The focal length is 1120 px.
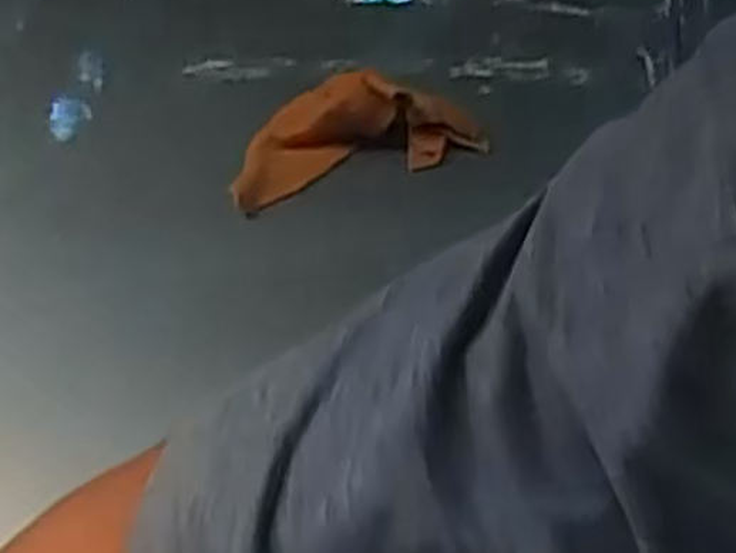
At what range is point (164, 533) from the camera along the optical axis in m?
0.271

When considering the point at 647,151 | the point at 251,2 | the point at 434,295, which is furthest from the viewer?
the point at 251,2

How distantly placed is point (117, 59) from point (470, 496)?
1.372m

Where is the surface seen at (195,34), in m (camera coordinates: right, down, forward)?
(-0.228, -0.318, 1.481)

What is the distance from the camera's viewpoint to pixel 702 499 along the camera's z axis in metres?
0.212

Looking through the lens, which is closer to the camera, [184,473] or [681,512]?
[681,512]

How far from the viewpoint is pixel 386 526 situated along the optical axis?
23.8 cm

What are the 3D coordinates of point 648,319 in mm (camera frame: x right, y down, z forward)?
(48, 8, 196)

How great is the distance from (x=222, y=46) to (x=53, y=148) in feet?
1.048

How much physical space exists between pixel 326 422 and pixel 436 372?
0.104ft

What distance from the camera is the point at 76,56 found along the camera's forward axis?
4.838ft

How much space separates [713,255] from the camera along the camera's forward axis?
18.6 centimetres

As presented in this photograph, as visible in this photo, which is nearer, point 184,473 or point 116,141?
point 184,473

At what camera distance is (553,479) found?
226 mm

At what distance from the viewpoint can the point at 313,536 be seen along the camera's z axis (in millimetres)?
246

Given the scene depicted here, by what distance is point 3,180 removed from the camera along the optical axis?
65.78 inches

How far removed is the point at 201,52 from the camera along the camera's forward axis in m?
1.531

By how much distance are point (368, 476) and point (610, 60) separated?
134.4 cm

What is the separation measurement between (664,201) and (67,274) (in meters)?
1.708

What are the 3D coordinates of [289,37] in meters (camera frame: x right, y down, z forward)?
(-0.109, -0.330, 1.558)

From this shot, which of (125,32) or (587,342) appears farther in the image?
(125,32)

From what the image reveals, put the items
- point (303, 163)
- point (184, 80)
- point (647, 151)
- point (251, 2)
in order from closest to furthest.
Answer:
point (647, 151)
point (303, 163)
point (251, 2)
point (184, 80)

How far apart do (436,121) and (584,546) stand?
521mm
